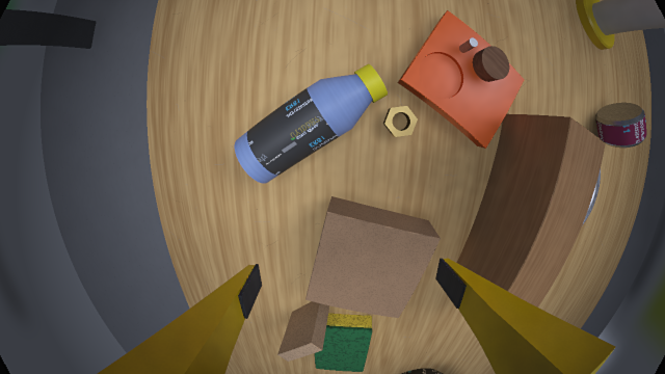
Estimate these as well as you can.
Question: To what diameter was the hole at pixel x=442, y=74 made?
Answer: 4 centimeters.

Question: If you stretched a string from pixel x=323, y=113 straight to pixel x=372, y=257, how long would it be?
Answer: 13 centimeters.

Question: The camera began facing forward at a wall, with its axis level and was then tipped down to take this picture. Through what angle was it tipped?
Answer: 73 deg.

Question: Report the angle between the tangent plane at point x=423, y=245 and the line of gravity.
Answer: 90 deg.

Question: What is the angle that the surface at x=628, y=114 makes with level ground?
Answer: 89 deg.

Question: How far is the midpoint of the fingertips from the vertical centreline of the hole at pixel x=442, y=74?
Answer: 14 centimeters.

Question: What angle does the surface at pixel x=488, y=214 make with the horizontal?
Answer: 90 deg.

